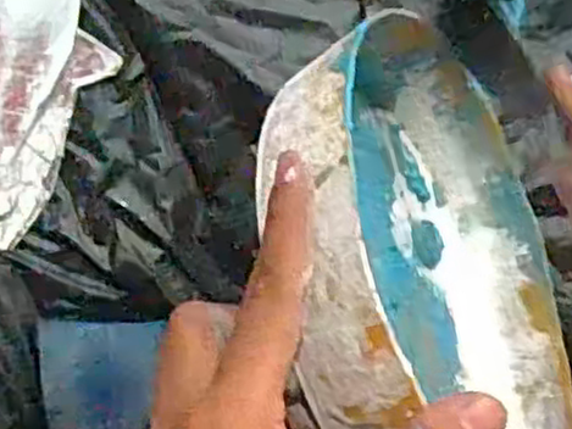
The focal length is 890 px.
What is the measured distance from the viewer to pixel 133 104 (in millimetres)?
427

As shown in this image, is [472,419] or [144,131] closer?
[472,419]

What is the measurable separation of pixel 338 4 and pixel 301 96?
0.148 metres

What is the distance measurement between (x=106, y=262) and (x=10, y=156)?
0.225 ft

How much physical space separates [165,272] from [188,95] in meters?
0.087

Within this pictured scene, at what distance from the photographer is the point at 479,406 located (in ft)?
0.892

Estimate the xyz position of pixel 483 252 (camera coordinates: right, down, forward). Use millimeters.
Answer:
(99, 19, 456)

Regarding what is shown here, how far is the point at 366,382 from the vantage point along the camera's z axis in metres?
0.280

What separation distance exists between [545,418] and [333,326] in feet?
0.574

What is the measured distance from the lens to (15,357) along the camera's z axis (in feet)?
1.369

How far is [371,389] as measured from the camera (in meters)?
0.279

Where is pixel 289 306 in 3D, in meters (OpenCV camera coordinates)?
(0.001, 0.027, 0.263)

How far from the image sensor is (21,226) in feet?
1.380

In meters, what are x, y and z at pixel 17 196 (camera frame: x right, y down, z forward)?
(-0.129, -0.008, 0.419)

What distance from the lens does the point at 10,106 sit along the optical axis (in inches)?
16.42

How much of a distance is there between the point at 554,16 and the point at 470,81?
69 millimetres

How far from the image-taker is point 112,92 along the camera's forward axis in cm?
42.6

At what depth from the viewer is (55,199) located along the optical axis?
1.389ft

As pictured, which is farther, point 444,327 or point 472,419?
point 444,327

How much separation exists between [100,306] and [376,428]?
0.185 meters
